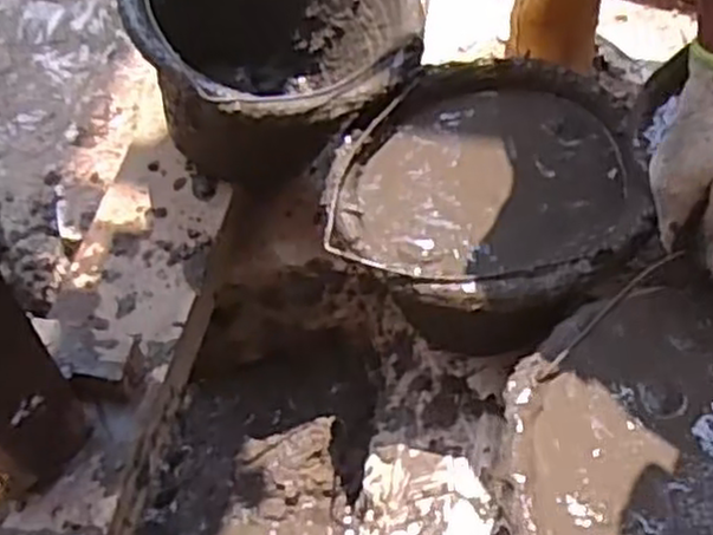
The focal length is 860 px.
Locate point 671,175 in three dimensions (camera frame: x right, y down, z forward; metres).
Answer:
(0.197, -0.058, 0.535)

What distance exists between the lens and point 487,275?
2.032 ft

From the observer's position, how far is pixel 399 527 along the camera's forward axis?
26.10 inches

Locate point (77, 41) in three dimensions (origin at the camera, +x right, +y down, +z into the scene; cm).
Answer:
(-31.4, -25.4, 100.4)

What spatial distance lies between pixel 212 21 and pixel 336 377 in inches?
13.88

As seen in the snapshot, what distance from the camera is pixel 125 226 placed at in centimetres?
77.6

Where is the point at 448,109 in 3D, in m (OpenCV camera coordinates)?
(0.078, -0.133, 0.732)

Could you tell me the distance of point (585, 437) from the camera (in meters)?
0.53

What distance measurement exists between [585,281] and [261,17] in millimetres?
413

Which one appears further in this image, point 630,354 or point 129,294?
point 129,294

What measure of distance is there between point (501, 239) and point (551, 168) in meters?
0.09

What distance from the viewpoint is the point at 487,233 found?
25.82 inches

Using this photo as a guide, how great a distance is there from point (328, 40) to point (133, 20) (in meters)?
0.23

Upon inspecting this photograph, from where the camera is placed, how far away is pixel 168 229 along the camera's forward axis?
77.0 cm

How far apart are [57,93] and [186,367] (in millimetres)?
406

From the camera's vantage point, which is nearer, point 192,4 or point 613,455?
point 613,455

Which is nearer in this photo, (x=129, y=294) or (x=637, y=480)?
(x=637, y=480)

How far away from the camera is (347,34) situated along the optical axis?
2.703 feet

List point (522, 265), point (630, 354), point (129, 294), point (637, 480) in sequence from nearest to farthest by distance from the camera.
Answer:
point (637, 480), point (630, 354), point (522, 265), point (129, 294)

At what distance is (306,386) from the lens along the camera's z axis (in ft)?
2.81

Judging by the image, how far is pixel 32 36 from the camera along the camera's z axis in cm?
100.9

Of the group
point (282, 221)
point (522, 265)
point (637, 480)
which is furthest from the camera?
point (282, 221)

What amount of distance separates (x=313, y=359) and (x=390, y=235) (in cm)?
24.5
